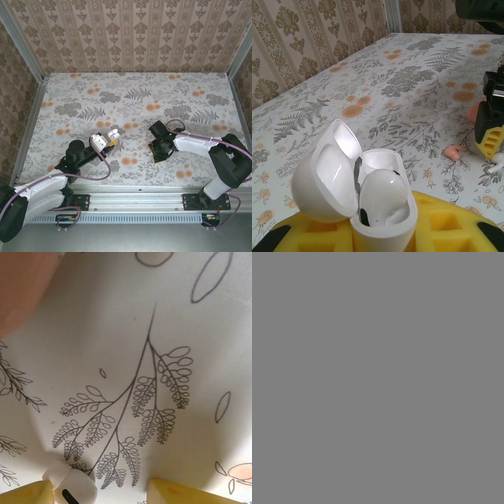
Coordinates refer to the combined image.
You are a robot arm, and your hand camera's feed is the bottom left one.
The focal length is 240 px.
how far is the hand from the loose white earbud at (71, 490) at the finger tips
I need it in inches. Around 0.5 inches to the loose white earbud at (71, 490).
